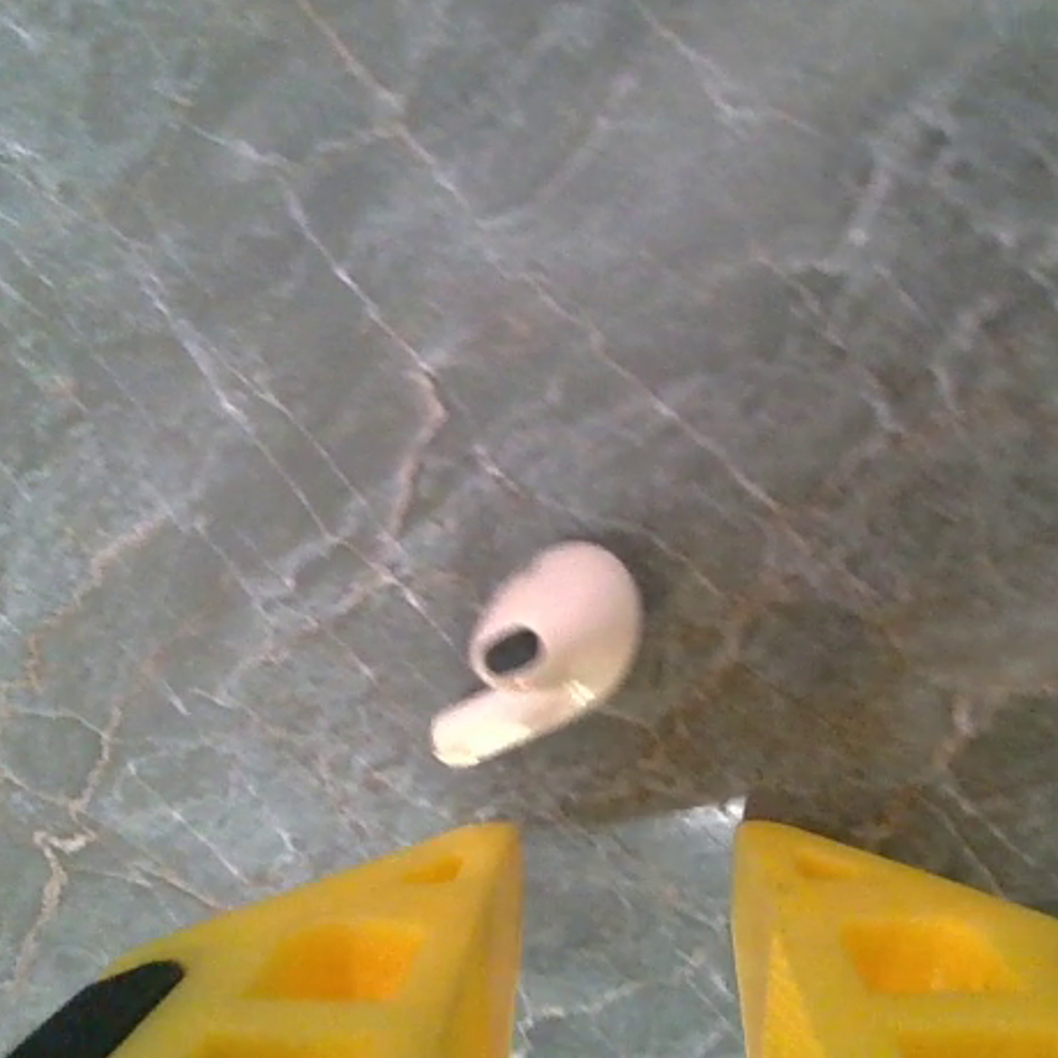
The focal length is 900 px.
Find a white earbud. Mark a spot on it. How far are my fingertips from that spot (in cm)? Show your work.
Where the fingertips would meet: pixel (628, 863), depth ≈ 9.3 cm
White earbud: pixel (556, 637), depth ≈ 8.5 cm
Ahead = object depth - fingertip depth = 8.5 - 9.3 = -0.8 cm
Right of the fingertips ≈ -0.7 cm
Down from the fingertips ≈ -2.5 cm
Straight-line distance = √(ahead² + right² + down²) = √((-0.8)² + (-0.7)² + (-2.5)²) = 2.7 cm
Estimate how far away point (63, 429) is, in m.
0.107
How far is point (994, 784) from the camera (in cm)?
8.2
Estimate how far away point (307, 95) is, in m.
0.082
